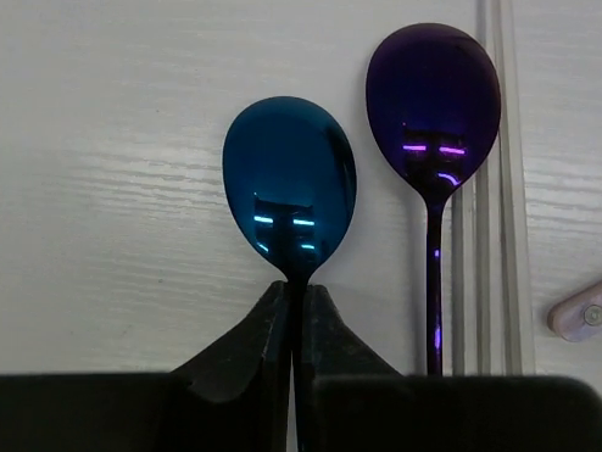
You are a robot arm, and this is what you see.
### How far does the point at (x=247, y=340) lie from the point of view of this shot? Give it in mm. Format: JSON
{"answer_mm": 96}

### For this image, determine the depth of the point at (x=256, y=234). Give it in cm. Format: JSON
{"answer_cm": 13.4}

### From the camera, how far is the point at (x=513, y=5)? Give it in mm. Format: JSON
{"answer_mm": 143}

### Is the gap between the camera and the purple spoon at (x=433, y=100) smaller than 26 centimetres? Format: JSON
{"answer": true}

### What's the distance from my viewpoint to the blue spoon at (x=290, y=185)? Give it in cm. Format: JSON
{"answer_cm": 13.3}

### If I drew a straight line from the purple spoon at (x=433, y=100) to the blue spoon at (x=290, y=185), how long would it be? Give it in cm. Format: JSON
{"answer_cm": 4.6}

